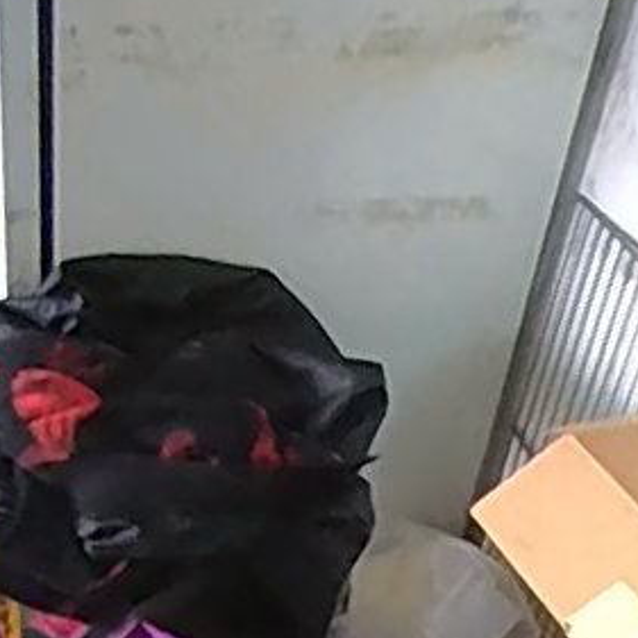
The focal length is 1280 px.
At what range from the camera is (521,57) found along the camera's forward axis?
1226 mm

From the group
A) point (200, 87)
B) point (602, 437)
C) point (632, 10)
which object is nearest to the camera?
point (602, 437)

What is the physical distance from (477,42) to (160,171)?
30.7cm

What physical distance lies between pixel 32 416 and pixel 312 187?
0.373 metres

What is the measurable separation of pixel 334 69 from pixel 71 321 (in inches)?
12.53

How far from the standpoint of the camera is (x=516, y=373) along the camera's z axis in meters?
1.433

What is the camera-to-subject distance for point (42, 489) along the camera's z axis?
982mm

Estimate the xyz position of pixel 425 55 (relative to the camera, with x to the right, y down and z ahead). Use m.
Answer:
(0.091, -0.231, 1.190)

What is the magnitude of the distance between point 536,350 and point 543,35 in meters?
0.350

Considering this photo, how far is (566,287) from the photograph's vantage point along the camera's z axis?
1367mm

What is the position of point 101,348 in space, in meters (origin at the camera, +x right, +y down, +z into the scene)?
(-0.196, 0.026, 1.146)

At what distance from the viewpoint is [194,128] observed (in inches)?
44.57

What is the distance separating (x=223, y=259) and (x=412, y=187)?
19.6 cm

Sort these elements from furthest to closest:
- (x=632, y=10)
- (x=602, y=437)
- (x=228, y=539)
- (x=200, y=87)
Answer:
1. (x=632, y=10)
2. (x=200, y=87)
3. (x=228, y=539)
4. (x=602, y=437)

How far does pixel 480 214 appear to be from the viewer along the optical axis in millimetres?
1305

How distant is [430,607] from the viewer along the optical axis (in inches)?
44.25

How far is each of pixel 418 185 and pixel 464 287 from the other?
129mm

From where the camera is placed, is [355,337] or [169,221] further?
[355,337]

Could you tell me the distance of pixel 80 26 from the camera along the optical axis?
1.038 m

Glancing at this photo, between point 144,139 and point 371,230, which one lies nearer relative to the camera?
point 144,139

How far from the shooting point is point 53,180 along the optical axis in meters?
1.105

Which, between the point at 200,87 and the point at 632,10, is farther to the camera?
the point at 632,10

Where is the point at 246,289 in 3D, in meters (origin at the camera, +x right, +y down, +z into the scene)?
(-0.067, -0.026, 1.178)
